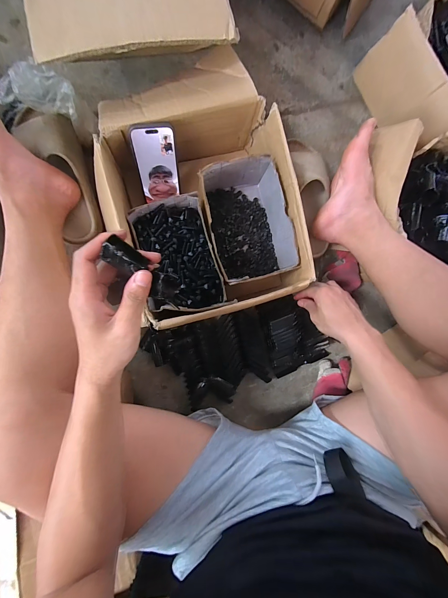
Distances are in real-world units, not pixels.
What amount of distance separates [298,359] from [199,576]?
39.5cm

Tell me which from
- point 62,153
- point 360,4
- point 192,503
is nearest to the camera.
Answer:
point 192,503

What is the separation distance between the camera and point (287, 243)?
1.627ft

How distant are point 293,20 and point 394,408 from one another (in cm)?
81.2

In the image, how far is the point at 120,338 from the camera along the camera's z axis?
0.814 feet

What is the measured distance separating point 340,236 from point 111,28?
19.29 inches

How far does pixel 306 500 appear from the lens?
344mm

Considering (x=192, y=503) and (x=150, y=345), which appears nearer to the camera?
(x=192, y=503)

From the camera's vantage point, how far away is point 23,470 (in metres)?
0.289

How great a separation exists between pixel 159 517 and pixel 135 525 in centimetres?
3.1

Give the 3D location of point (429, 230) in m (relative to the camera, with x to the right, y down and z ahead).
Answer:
(0.403, -0.135, 0.503)

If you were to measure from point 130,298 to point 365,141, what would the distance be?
20.23 inches

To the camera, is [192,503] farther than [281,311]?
No

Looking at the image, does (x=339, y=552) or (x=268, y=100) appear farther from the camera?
(x=268, y=100)

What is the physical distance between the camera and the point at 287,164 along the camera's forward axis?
44.2 cm

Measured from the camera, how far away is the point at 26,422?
1.001ft

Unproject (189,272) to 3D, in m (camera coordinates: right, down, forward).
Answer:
(-0.060, -0.046, 0.448)

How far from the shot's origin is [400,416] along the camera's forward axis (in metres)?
0.329

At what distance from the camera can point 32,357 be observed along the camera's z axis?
0.343 m

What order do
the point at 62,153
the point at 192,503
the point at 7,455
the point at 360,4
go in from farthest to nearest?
the point at 360,4, the point at 62,153, the point at 192,503, the point at 7,455

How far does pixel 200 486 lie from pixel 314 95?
31.89 inches

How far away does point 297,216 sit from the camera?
1.470 feet

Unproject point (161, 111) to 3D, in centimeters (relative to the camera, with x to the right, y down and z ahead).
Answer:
(-9.8, -29.5, 40.5)
